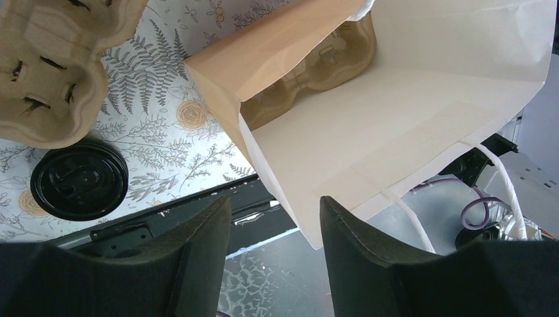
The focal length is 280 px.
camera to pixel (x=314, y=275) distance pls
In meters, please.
About 0.58 m from the camera.

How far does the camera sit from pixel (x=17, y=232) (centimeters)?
Around 35 cm.

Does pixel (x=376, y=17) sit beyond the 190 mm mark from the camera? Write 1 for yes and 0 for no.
1

